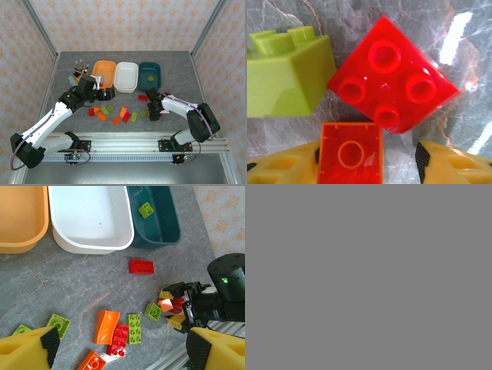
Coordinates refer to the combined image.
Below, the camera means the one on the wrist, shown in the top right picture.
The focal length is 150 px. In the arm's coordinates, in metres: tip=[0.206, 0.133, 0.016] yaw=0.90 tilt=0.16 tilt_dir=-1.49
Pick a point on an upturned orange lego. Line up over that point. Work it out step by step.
Upturned orange lego: at (350, 153)
Where the gripper would land: (372, 142)
Error right in the image ≈ -0.008 m
Error up in the image ≈ 0.014 m (as if seen from straight overhead; perspective puts the point's pixel below the landing spot)
Image right, in the arm's axes = (cos(yaw), sin(yaw)) = (cos(0.90), sin(0.90)) = (0.622, 0.783)
Image up, in the arm's axes = (-sin(yaw), cos(yaw)) = (-0.783, 0.622)
Move = error right × image right + error up × image up = -0.008 × (0.622, 0.783) + 0.014 × (-0.783, 0.622) = (-0.016, 0.002) m
Goal = tip + move = (0.206, 0.133) + (-0.016, 0.002) = (0.190, 0.135) m
Distance to move = √((-0.016)² + 0.002²) = 0.016 m
Lined up already (within 0.02 m)? 0.016 < 0.02, so yes
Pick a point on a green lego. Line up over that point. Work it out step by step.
Green lego: at (285, 76)
Where the gripper would land: (372, 142)
Error right in the image ≈ -0.019 m
Error up in the image ≈ 0.061 m
Image right, in the arm's axes = (cos(yaw), sin(yaw)) = (cos(0.90), sin(0.90)) = (0.622, 0.783)
Image up, in the arm's axes = (-sin(yaw), cos(yaw)) = (-0.783, 0.622)
Move = error right × image right + error up × image up = -0.019 × (0.622, 0.783) + 0.061 × (-0.783, 0.622) = (-0.060, 0.023) m
Goal = tip + move = (0.206, 0.133) + (-0.060, 0.023) = (0.146, 0.156) m
Distance to move = √((-0.060)² + 0.023²) = 0.064 m
Lined up already (within 0.02 m)? 0.064 ≥ 0.02, so no
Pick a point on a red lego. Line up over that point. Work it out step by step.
Red lego: at (394, 92)
Where the gripper would land: (372, 142)
Error right in the image ≈ 0.011 m
Error up in the image ≈ 0.051 m
Image right, in the arm's axes = (cos(yaw), sin(yaw)) = (cos(0.90), sin(0.90)) = (0.622, 0.783)
Image up, in the arm's axes = (-sin(yaw), cos(yaw)) = (-0.783, 0.622)
Move = error right × image right + error up × image up = 0.011 × (0.622, 0.783) + 0.051 × (-0.783, 0.622) = (-0.033, 0.040) m
Goal = tip + move = (0.206, 0.133) + (-0.033, 0.040) = (0.173, 0.173) m
Distance to move = √((-0.033)² + 0.040²) = 0.052 m
Lined up already (within 0.02 m)? 0.052 ≥ 0.02, so no
